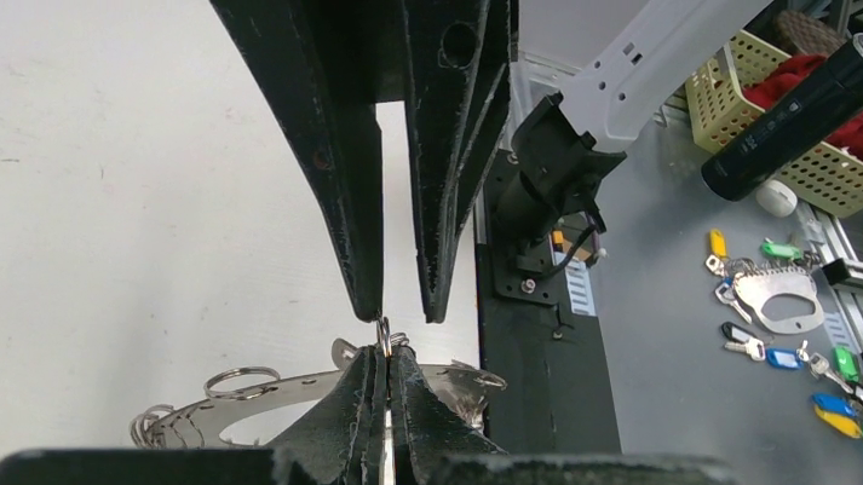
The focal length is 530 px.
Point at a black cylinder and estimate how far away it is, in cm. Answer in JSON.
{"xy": [856, 75], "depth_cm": 54.8}
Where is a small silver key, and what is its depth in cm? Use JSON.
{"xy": [724, 290], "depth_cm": 60.7}
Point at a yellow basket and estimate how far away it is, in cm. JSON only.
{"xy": [830, 180], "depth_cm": 71.9}
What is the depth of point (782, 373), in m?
0.574
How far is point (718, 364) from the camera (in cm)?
55.1
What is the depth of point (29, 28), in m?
0.492
